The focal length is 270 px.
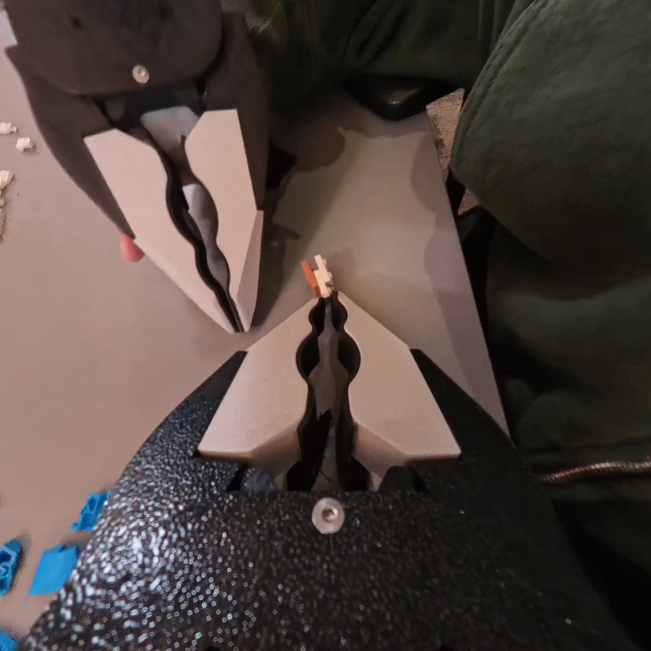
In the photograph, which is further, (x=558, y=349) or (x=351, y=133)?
(x=351, y=133)

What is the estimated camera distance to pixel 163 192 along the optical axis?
121 millimetres

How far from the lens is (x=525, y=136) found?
100 millimetres

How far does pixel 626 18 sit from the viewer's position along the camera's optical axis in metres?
0.075

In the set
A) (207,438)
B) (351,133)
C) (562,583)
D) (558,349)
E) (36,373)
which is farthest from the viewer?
(351,133)

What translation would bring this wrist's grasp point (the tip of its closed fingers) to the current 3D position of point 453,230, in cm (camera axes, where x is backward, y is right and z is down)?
(-1.7, 7.9, -4.4)

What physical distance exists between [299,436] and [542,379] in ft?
0.386

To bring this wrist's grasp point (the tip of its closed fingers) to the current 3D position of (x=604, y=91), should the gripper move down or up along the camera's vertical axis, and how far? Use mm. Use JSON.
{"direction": "up", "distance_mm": 54}

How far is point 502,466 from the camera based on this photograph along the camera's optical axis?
6.1 centimetres

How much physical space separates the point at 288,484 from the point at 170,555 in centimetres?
9.8

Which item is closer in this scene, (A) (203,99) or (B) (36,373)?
(A) (203,99)

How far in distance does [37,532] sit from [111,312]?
0.121m

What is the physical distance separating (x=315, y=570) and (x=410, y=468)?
0.029 metres

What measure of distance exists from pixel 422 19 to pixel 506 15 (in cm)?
4.9

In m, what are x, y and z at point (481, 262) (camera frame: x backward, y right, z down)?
(-0.162, 0.093, -0.037)

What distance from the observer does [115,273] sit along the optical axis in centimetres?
18.8

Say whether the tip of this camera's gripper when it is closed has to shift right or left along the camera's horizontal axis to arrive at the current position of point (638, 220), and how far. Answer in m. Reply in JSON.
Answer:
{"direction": "right", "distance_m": 0.092}

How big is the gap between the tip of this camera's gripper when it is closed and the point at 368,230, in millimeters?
59

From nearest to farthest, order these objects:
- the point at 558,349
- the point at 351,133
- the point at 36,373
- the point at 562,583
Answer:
1. the point at 562,583
2. the point at 558,349
3. the point at 36,373
4. the point at 351,133

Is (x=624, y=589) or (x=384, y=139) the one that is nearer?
(x=624, y=589)

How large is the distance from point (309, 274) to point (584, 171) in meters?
0.110

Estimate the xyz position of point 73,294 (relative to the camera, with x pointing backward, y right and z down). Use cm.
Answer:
(-18.5, -17.1, -2.1)

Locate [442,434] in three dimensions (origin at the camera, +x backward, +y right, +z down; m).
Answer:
(-0.068, 0.029, 0.027)

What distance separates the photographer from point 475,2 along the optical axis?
0.162 meters

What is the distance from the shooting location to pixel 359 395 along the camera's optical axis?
78 millimetres

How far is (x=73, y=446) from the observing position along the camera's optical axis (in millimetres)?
151

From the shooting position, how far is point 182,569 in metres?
0.043
